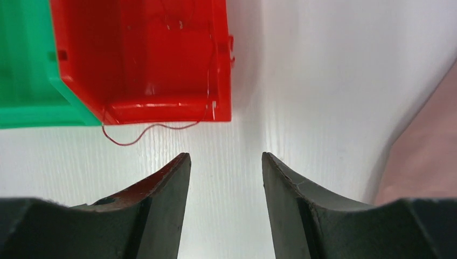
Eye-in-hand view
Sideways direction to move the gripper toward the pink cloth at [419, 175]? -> right
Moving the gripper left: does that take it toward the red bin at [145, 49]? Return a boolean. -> true
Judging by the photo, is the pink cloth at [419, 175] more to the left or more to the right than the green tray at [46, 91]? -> right
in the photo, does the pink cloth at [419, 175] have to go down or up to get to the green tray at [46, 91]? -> up
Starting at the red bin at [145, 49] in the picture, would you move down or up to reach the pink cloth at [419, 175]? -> down
